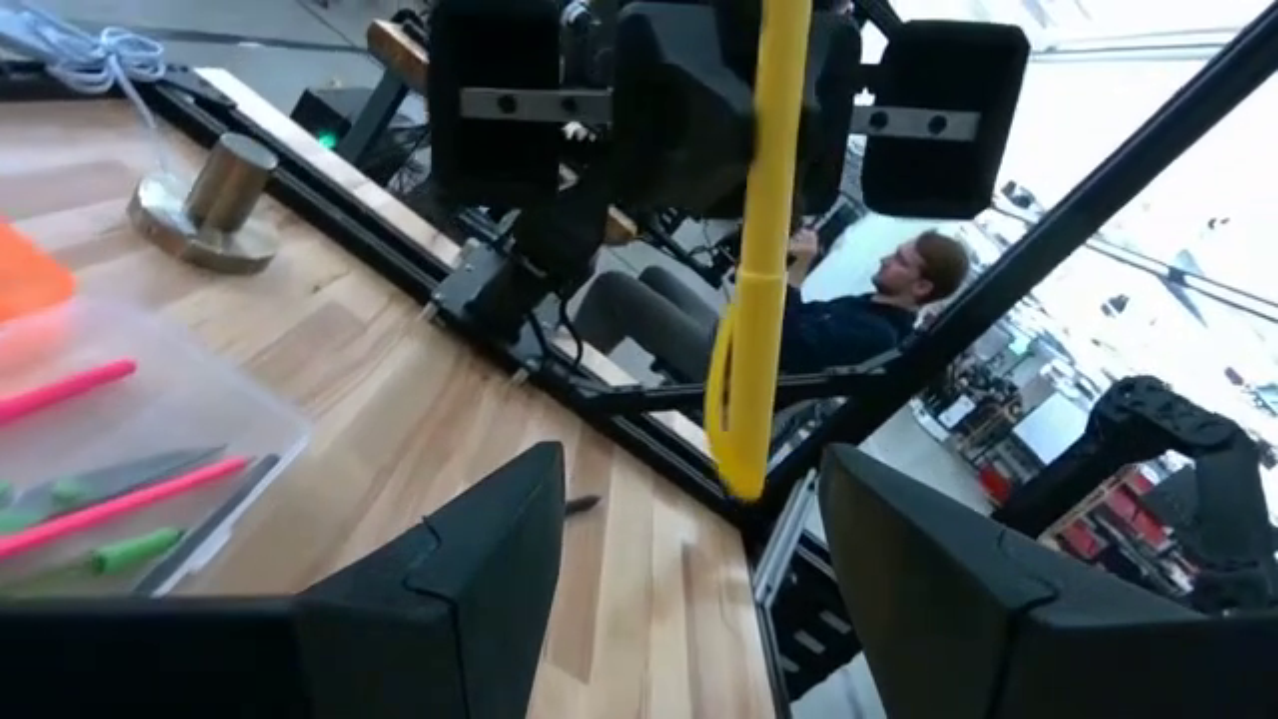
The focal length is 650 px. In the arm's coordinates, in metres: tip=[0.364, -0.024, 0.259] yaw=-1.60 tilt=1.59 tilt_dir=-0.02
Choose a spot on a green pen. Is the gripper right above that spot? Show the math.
Green pen: at (122, 556)
Where the gripper would land: below the image
Offset right in the image ≈ -0.111 m
Offset up in the image ≈ 0.135 m
Image right, in the arm's axes = (cos(yaw), sin(yaw)) = (cos(-1.60), sin(-1.60)) = (-0.029, -1.000)
Image up, in the arm's axes = (-sin(yaw), cos(yaw)) = (1.000, -0.029)
Move = offset right × image right + offset up × image up = -0.111 × (-0.029, -1.000) + 0.135 × (1.000, -0.029) = (0.138, 0.107) m
Goal = tip + move = (0.364, -0.024) + (0.138, 0.107) = (0.502, 0.083) m
Distance to move = √(0.138² + 0.107²) = 0.175 m
Lined up (within 0.02 m)? 0.175 ≥ 0.02, so no
